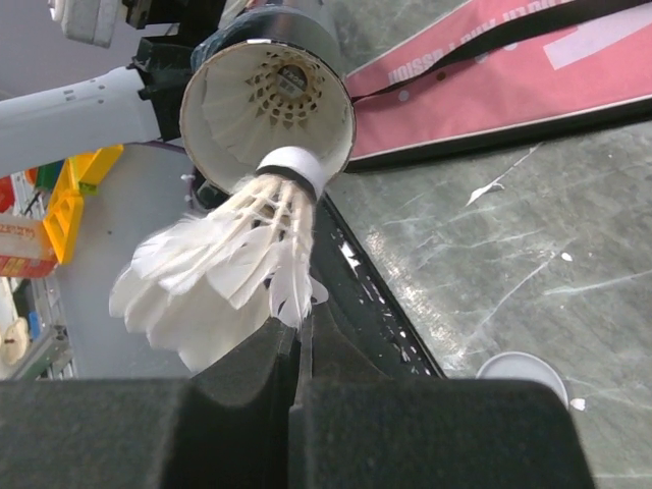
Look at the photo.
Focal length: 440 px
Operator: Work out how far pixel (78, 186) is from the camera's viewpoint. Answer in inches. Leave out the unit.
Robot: 28.8
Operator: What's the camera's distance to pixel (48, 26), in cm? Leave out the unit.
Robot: 60.9
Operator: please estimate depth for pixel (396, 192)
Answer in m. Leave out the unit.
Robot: 0.429
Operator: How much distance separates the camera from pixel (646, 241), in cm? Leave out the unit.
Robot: 31.1
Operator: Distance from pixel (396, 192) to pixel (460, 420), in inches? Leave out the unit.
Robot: 16.0
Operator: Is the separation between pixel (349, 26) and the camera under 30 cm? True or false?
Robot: false
